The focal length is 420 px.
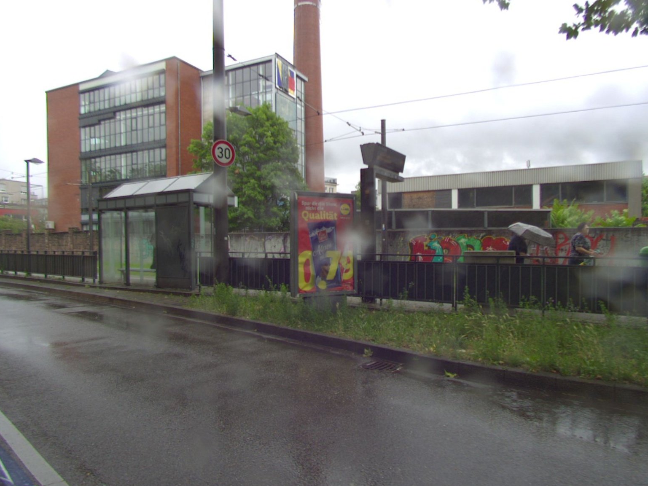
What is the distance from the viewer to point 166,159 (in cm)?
3867

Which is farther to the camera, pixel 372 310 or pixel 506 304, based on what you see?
pixel 372 310

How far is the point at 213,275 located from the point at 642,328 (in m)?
8.59

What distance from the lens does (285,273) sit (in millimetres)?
9334

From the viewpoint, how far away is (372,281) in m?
8.24

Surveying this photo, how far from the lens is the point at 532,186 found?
2150cm

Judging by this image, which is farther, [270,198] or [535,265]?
[270,198]

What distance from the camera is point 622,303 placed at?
630 centimetres

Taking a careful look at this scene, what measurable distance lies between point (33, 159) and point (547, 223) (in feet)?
70.6

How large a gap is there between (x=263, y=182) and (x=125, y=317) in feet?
77.2

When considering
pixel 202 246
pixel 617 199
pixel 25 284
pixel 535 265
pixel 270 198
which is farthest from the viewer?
pixel 270 198

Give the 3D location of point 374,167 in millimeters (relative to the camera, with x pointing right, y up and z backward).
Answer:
(1032, 1506, -8575)

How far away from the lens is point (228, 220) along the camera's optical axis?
103ft

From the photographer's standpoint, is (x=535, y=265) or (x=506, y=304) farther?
(x=535, y=265)

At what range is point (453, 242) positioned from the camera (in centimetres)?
1693

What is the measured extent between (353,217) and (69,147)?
47.1 meters

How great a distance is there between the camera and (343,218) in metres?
7.89

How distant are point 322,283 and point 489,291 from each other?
2903 millimetres

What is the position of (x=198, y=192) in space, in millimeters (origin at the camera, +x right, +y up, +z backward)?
(-3303, 1286, -11125)

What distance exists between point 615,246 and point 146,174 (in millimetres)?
37933

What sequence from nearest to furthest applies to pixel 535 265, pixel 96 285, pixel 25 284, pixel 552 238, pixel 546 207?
pixel 535 265 < pixel 552 238 < pixel 96 285 < pixel 25 284 < pixel 546 207

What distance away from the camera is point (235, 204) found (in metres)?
12.3

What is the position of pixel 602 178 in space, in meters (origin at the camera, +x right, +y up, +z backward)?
(13.40, 3.00, -20.18)
